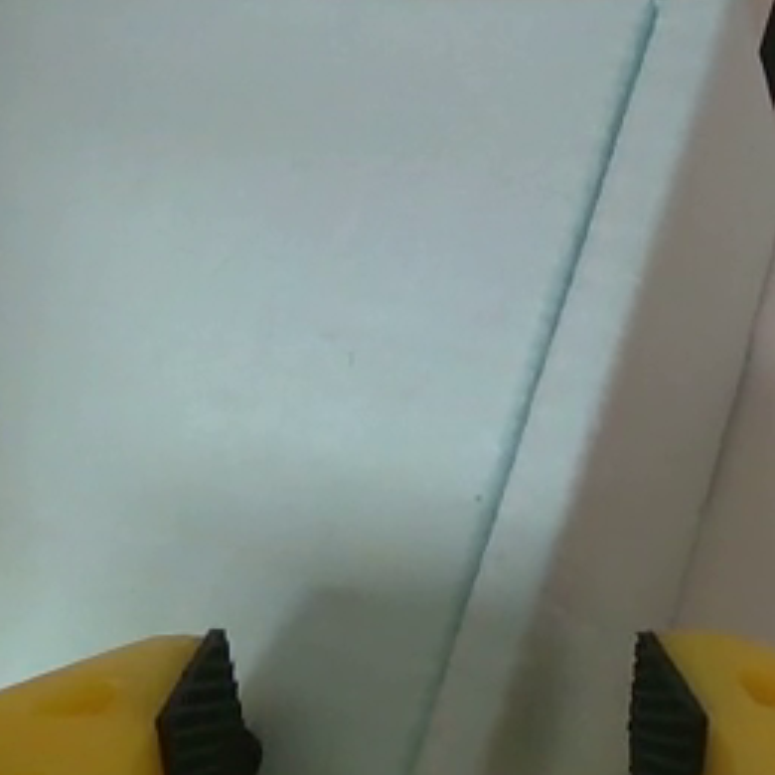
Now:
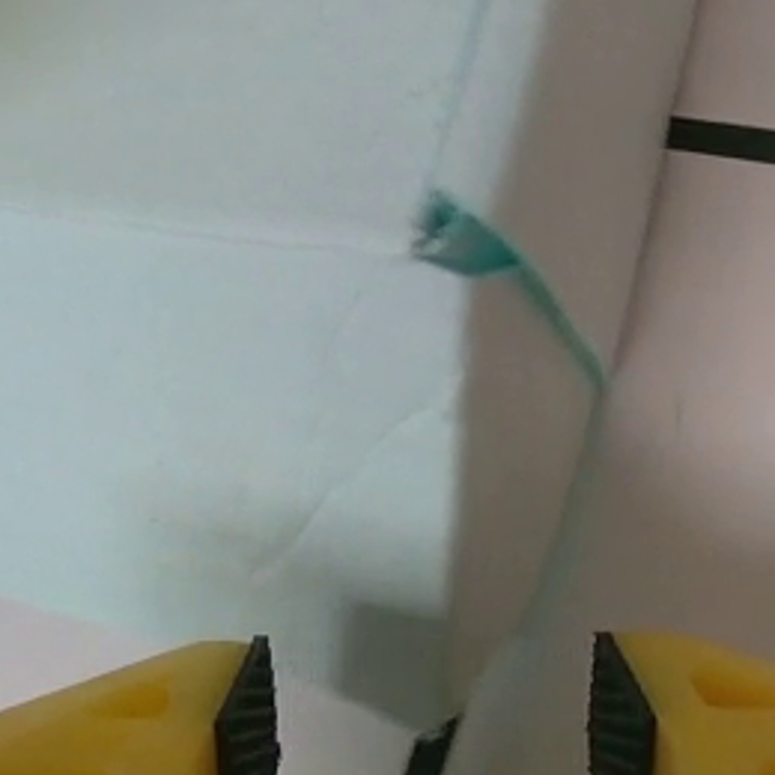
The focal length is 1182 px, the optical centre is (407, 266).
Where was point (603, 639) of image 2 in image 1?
on the gripper
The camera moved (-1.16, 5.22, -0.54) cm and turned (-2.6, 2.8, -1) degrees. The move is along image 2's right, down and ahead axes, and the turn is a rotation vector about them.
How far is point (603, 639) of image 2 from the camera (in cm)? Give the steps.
Match in image 1: it moves with the camera, so can't triangulate
Estimated depth ~ 9.1 cm
